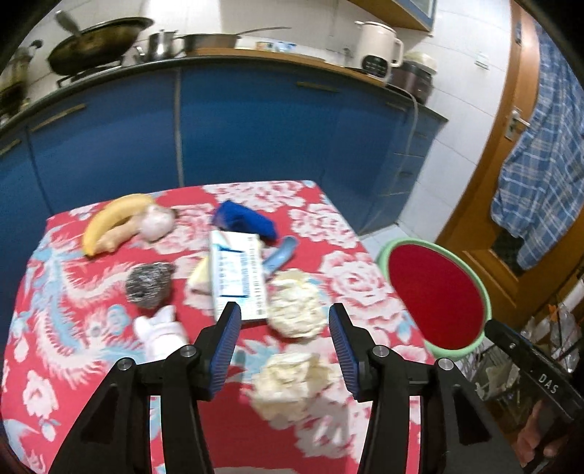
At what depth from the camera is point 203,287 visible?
0.721 ft

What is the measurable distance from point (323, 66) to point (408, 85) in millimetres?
713

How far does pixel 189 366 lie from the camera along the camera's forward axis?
6.7cm

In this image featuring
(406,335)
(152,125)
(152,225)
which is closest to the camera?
(406,335)

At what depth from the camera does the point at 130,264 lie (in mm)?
236

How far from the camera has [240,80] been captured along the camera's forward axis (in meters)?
0.401

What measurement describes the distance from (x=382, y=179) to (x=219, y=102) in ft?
2.632

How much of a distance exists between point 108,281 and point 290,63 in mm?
581

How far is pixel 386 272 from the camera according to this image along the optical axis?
30.8cm

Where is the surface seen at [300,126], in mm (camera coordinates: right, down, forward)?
(38, -349, 570)

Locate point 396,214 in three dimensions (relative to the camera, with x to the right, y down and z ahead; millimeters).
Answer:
(694, -219, 1296)

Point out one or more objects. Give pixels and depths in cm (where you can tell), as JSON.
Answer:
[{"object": "box", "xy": [237, 275], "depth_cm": 20.6}, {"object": "counter", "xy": [66, 292]}]

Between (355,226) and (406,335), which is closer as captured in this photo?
(406,335)

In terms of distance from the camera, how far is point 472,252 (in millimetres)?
908

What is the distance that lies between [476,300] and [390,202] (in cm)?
92.3

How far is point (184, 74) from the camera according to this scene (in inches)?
13.02

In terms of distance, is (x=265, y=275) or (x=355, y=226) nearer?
(x=265, y=275)

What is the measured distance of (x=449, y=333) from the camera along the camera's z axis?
14.35 inches
